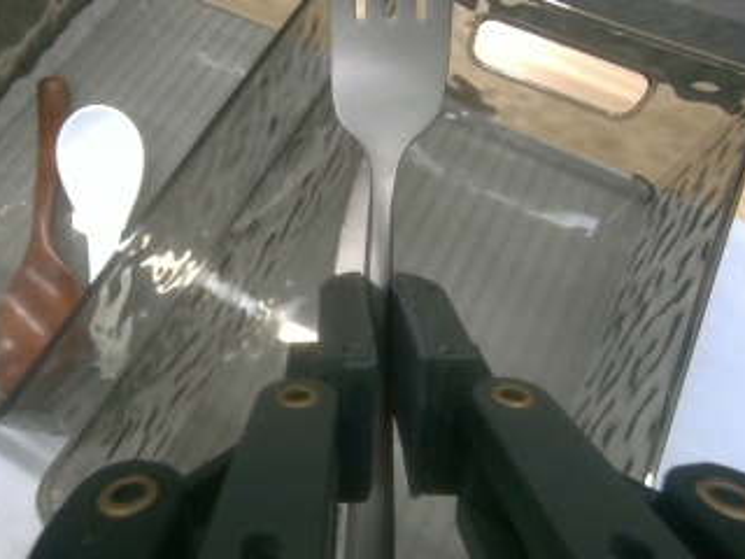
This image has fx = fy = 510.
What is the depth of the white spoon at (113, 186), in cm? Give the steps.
Physical size: about 3.5 cm
Edge pixels: (70, 198), (140, 180)
Apparent size = sqrt((140 - 70)^2 + (198 - 180)^2) = 72 px
Distance from the camera = focal length * physical size / apparent size = 510 * 3.5 / 72 = 24.8 cm
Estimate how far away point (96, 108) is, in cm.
25.3
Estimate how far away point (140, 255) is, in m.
0.181
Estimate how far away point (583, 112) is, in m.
0.252
